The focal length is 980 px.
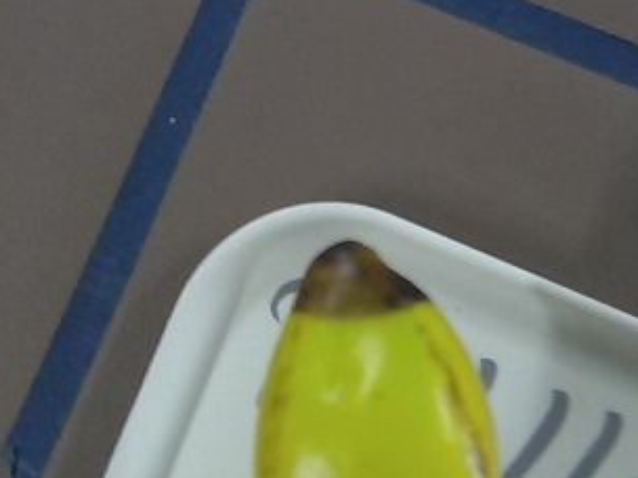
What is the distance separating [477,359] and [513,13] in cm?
7.3

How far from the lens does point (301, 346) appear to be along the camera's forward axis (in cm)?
13.2

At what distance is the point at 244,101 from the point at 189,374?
56mm

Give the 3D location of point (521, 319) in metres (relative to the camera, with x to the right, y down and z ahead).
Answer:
(0.040, 0.016, 0.195)

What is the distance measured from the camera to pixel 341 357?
0.13 meters

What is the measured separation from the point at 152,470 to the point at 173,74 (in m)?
0.08

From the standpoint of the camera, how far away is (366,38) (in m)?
0.20

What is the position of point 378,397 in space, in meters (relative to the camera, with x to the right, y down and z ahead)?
(0.007, 0.020, 0.125)

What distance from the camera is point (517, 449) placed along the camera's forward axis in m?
0.19

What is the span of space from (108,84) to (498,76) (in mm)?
81

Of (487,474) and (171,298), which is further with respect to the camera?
(171,298)

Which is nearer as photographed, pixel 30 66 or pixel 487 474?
pixel 487 474

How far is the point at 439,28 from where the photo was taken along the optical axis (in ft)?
0.67

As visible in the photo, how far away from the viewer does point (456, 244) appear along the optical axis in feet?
0.63

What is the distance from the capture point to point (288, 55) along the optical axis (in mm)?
200

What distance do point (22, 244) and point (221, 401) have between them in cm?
5.1

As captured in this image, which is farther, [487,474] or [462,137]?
[462,137]

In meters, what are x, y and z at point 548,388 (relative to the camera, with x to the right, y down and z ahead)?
(0.045, 0.029, 0.195)

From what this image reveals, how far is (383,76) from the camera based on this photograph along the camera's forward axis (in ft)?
0.66

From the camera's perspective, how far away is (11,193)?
195mm

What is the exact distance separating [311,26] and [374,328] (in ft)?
0.30
